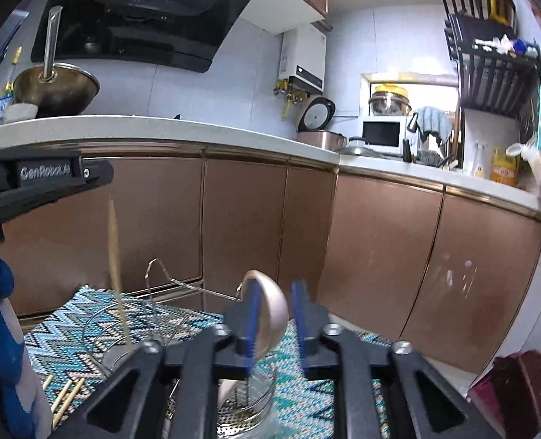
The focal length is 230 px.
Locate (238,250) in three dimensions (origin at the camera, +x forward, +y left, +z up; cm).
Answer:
(63.7, 9.2, -8.8)

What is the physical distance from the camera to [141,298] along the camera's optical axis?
0.444 meters

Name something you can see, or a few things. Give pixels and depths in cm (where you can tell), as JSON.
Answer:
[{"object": "rice cooker", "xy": [319, 126]}, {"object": "patterned mat", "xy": [162, 311], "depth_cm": 33.5}, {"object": "wire utensil caddy", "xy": [247, 400]}, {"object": "white countertop", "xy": [158, 126], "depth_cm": 39.5}, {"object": "pale spoon", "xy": [266, 316]}, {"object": "chopstick", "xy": [117, 271]}]

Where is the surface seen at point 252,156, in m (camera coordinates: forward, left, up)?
(0.597, 0.048, 0.169)

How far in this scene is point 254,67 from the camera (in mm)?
1142

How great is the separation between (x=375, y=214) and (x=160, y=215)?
737 mm

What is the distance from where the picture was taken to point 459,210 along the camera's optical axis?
0.577 meters

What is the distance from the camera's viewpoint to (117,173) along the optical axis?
36.5 cm

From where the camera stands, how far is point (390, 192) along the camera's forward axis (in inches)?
29.93

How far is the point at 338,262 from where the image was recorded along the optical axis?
0.952 meters

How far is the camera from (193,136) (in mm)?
456

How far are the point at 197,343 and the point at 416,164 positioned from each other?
85.0cm

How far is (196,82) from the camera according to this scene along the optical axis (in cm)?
94.4

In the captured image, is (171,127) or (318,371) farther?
(171,127)

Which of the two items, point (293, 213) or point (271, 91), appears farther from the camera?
point (271, 91)

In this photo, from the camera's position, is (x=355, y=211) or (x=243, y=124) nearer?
(x=355, y=211)

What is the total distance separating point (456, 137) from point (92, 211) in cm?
151.2

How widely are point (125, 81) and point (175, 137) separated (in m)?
0.672
